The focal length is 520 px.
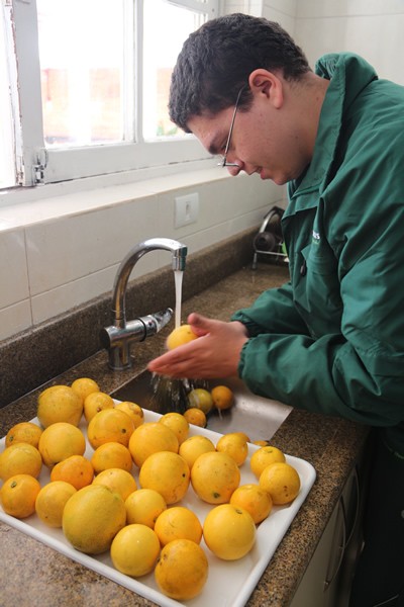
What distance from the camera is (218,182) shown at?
1781 mm

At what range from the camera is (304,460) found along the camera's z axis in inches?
35.6

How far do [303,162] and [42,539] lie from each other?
786mm

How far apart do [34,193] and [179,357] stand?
60cm

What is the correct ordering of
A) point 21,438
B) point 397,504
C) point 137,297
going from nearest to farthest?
point 21,438, point 397,504, point 137,297

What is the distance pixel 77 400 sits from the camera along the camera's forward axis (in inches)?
38.9

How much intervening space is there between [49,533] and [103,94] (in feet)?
4.14

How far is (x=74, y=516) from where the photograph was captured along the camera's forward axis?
27.3 inches

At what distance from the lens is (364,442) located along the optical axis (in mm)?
1046

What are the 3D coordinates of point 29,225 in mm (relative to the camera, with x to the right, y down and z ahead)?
(-353, -160, 1070)

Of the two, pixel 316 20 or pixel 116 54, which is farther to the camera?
pixel 316 20

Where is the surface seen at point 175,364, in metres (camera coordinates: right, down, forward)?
(-0.05, 0.12, 1.04)

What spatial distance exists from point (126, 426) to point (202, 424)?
0.26 meters

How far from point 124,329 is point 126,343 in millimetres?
37

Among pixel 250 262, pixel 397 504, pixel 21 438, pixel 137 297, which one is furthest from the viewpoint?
pixel 250 262

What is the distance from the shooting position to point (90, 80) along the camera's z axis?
4.96 ft

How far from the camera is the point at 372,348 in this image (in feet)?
2.52

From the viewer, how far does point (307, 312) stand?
108cm

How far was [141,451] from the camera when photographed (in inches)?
34.3

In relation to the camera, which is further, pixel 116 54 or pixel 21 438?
pixel 116 54

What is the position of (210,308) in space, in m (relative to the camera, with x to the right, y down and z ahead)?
(0.03, 0.01, 1.65)

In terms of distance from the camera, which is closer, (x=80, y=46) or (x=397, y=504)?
(x=397, y=504)

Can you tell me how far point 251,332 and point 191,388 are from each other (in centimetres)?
22
